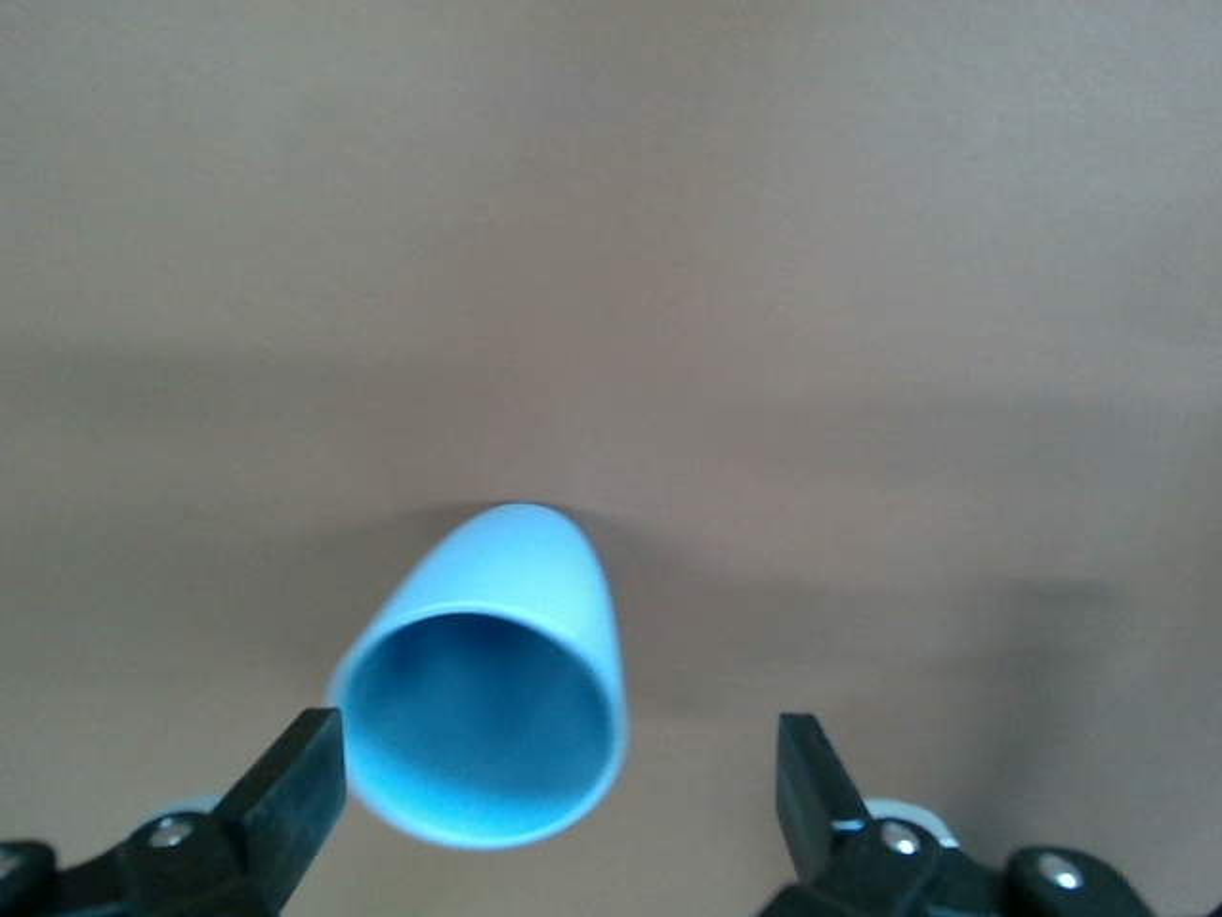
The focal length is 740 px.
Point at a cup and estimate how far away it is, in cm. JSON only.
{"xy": [478, 692], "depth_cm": 26.4}
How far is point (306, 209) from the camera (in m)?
0.258
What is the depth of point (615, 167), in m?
0.254
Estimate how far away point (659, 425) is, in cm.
28.3
